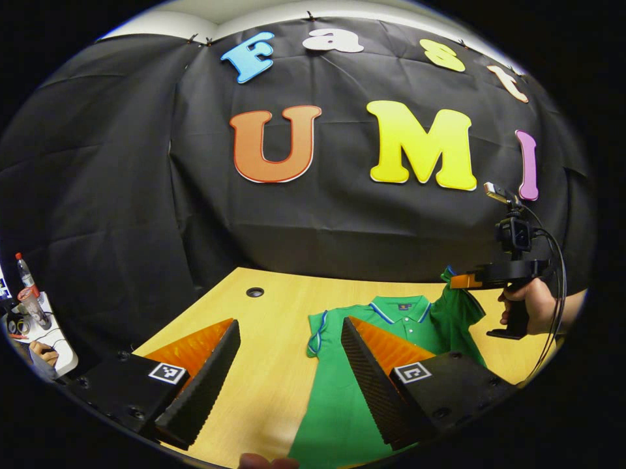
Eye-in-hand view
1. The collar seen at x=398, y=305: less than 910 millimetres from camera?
yes
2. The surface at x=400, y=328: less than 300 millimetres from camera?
no
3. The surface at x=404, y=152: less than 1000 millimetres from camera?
yes
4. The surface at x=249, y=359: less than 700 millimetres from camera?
yes
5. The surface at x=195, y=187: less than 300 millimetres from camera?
no
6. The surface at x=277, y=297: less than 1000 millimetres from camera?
yes
